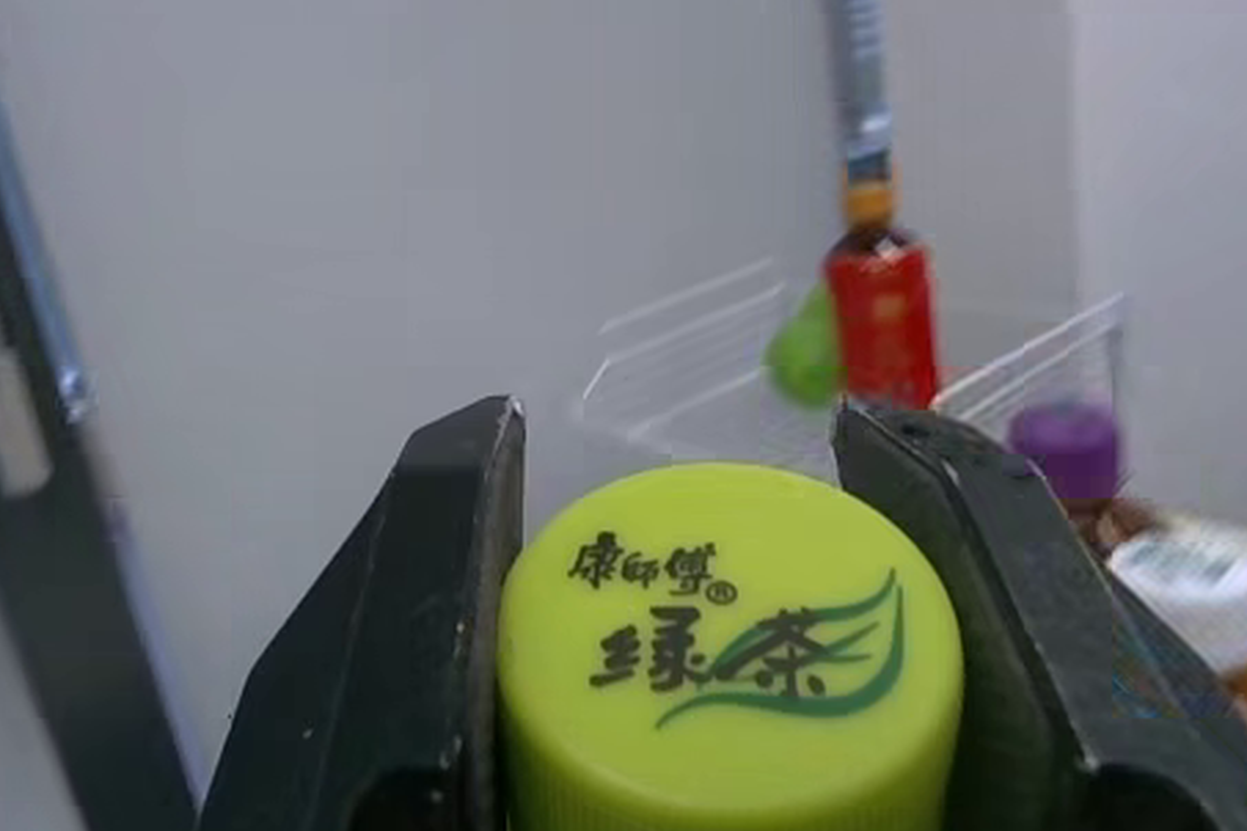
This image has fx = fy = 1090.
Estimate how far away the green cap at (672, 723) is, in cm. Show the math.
True span ≈ 2.7 cm
Edges: (505, 723), (956, 723)
Apparent span = 956 − 505 = 451 px
Distance = focal length × true span ÷ apparent span = 1090 × 2.7 ÷ 451 = 6.5 cm
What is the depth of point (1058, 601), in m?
0.066
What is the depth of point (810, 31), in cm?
92.1
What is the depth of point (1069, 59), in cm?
81.5
